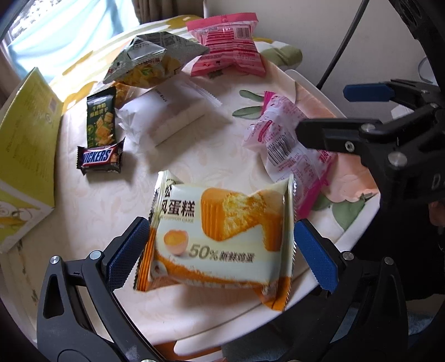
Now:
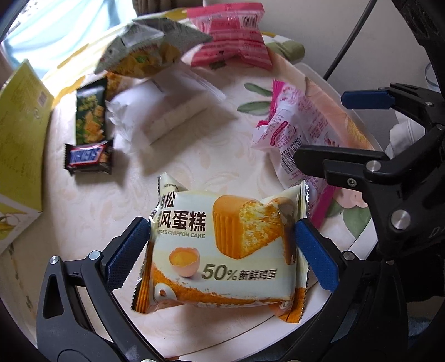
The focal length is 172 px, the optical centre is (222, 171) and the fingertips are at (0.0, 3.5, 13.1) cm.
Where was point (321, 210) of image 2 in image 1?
[308, 203]
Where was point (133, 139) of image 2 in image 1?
[141, 142]
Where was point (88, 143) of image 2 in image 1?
[99, 146]
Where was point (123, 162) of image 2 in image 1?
[132, 162]
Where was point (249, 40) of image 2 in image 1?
[243, 50]
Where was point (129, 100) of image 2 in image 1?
[136, 108]
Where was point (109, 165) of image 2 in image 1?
[119, 165]
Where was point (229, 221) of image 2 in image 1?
[214, 208]
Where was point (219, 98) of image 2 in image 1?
[215, 105]
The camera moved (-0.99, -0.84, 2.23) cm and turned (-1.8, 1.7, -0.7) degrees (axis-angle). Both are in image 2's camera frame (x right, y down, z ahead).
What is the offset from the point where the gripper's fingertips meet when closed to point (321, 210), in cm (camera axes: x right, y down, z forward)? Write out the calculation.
Same point in image 1: (308, 203)
Lens distortion: too large to triangulate
Depth by eye: about 14.3 cm
Right of the camera: about 9.6 cm
Down from the camera: about 3.8 cm
From the fingertips = (right, down, depth) - fingertips = (9.6, 3.8, 14.3) - (0.0, 3.5, 13.1) = (9.6, 0.3, 1.2) cm
Would the fingertips close on that exact spot? no
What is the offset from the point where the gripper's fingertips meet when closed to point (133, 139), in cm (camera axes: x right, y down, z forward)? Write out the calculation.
Same point in image 1: (141, 142)
Lens distortion: too large to triangulate
Depth by eye: about 14.4 cm
Right of the camera: about -8.3 cm
Down from the camera: about -2.9 cm
From the fingertips = (right, down, depth) - fingertips = (-8.3, -2.9, 14.4) - (0.0, 3.5, 13.1) = (-8.3, -6.4, 1.3) cm
Would the fingertips close on that exact spot? no
